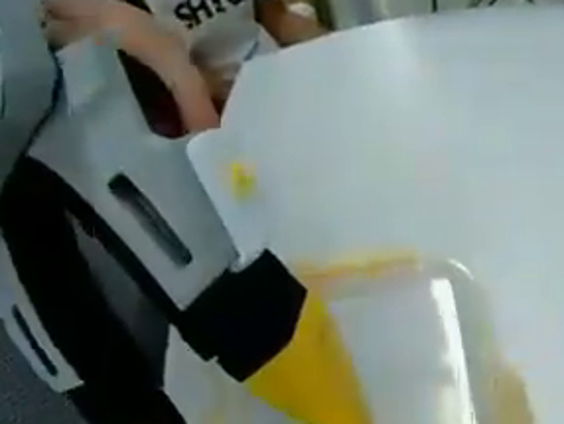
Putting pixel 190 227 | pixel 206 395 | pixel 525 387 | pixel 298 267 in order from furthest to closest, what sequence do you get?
pixel 298 267, pixel 206 395, pixel 525 387, pixel 190 227

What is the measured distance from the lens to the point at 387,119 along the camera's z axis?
0.352 metres

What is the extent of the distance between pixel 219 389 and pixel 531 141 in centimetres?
28.3

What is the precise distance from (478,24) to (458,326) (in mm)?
403

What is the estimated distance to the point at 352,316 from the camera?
0.772ft

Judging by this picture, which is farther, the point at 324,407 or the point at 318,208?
the point at 318,208

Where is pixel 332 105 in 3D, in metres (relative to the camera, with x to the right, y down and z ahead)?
(0.044, -0.104, 0.400)

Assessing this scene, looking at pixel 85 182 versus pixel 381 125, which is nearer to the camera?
pixel 85 182

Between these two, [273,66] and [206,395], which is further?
[273,66]

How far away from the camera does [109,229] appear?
0.309 ft

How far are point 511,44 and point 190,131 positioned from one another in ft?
1.355

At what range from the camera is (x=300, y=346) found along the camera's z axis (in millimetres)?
96

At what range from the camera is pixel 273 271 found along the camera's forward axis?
0.097 m

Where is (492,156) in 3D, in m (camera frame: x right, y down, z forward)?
(0.150, -0.045, 0.278)

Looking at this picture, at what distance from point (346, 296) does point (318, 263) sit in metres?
0.035

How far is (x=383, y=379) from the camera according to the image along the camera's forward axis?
20.2 cm

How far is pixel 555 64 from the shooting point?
13.33 inches

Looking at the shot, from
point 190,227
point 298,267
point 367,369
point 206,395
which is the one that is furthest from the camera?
point 298,267

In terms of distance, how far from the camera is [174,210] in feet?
0.288

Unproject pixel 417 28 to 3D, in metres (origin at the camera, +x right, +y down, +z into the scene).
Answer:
(0.149, -0.237, 0.475)

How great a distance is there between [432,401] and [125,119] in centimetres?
18.5

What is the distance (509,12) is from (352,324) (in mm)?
462

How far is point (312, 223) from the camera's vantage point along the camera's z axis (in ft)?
0.982
